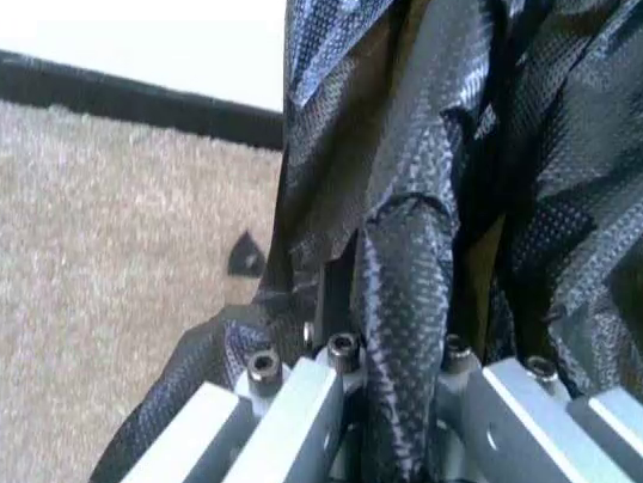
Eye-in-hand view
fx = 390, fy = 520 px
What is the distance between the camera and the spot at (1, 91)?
Maybe 0.437 meters.
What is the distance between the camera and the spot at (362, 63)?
Maybe 0.123 meters.
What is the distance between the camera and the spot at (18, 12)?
Maybe 0.392 meters.
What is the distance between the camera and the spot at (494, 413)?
Maybe 0.075 meters.
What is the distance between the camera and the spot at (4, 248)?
Maybe 0.393 meters.
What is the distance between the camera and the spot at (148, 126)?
Maybe 0.496 meters.
